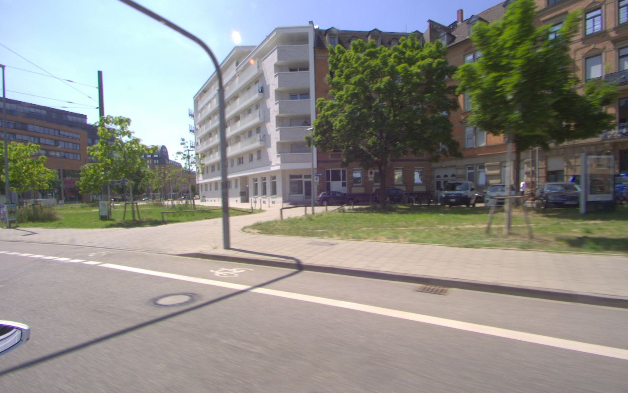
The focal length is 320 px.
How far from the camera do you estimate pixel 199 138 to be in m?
64.6

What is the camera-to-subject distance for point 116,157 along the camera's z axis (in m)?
17.7

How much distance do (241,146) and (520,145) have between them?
34.9 metres

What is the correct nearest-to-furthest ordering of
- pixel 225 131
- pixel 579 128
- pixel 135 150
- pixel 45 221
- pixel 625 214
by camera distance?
1. pixel 225 131
2. pixel 625 214
3. pixel 579 128
4. pixel 135 150
5. pixel 45 221

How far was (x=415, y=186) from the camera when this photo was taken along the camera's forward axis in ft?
120

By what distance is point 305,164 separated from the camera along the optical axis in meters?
34.9

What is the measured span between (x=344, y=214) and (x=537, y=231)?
30.9ft

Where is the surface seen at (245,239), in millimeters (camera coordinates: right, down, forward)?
(-2233, 1148, 10417)

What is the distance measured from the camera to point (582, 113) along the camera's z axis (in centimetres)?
1299

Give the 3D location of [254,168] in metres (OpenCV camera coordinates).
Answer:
(-7.78, -4.22, 41.58)

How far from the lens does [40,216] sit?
2064 cm

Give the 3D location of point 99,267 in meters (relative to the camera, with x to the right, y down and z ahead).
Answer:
(-4.88, 1.42, 7.29)

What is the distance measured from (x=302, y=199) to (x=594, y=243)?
97.8 ft

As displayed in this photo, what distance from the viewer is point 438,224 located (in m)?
12.5

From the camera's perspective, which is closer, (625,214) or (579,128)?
(625,214)

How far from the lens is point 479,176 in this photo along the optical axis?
106 ft

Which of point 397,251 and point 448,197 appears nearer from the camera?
point 397,251

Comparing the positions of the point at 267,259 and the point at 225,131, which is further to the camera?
the point at 225,131

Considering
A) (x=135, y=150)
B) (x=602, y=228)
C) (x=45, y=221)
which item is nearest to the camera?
(x=602, y=228)

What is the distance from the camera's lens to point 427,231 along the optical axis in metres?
10.9

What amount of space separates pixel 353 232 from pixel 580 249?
591 cm

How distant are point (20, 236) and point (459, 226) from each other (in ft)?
60.7

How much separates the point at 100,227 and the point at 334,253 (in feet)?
45.8
